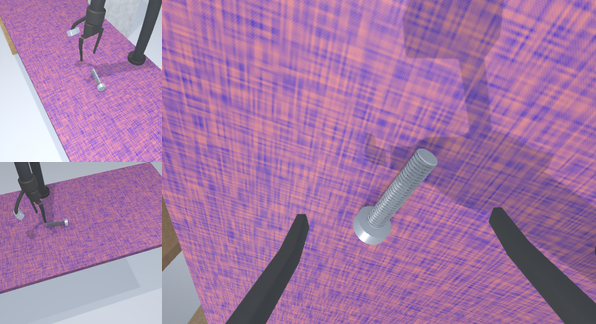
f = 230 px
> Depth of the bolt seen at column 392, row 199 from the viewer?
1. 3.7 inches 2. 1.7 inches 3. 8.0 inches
3. 8.0 inches
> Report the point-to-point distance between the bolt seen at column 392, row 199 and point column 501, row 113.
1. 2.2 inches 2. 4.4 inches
2. 4.4 inches
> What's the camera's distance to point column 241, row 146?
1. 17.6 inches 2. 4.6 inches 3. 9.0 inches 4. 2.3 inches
3. 9.0 inches
